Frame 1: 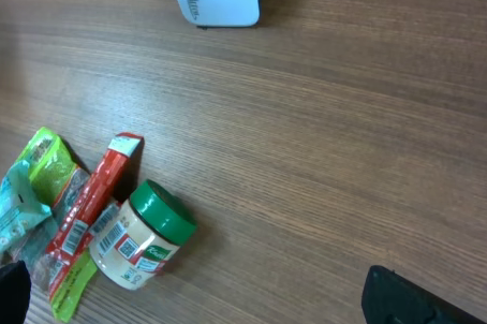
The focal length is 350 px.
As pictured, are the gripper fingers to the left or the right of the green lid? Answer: right
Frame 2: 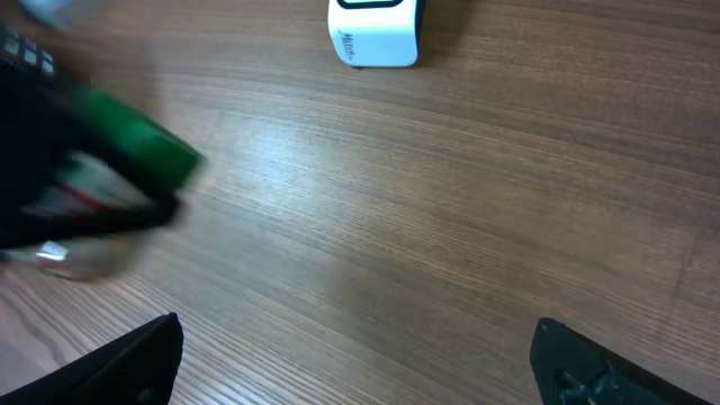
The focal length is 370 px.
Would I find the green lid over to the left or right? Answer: left
